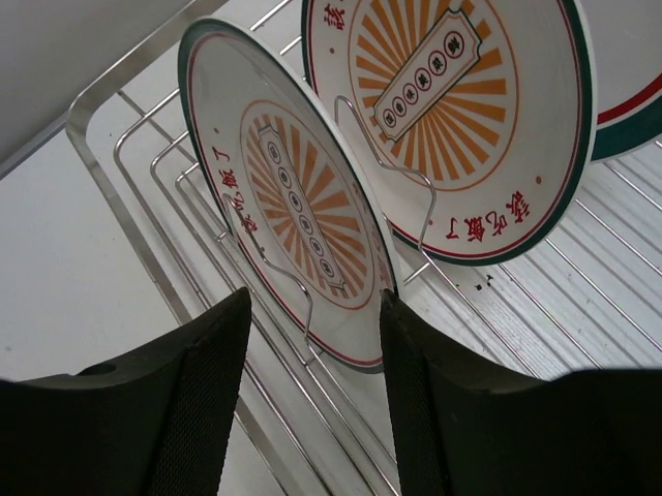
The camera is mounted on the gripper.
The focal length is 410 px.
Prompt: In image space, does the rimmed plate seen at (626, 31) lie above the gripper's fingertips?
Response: Yes.

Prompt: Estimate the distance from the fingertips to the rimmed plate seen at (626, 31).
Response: 18.9cm.

